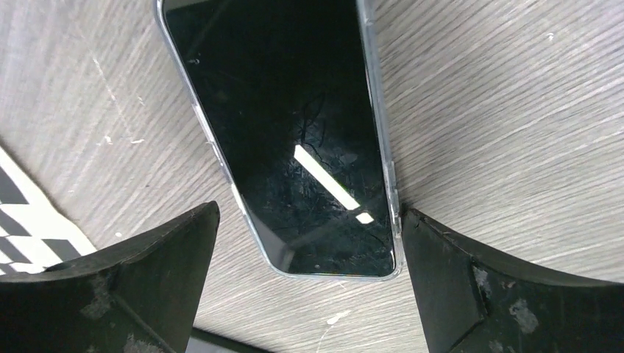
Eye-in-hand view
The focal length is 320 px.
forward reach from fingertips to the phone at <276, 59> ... 22 mm
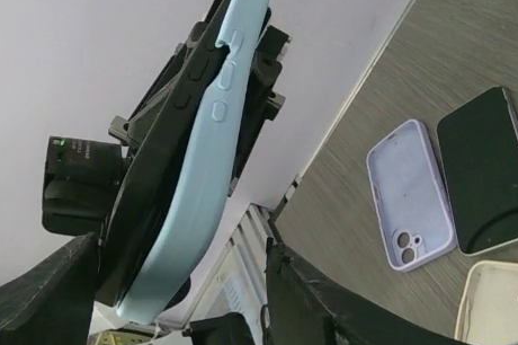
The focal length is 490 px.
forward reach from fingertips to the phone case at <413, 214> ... 205 mm
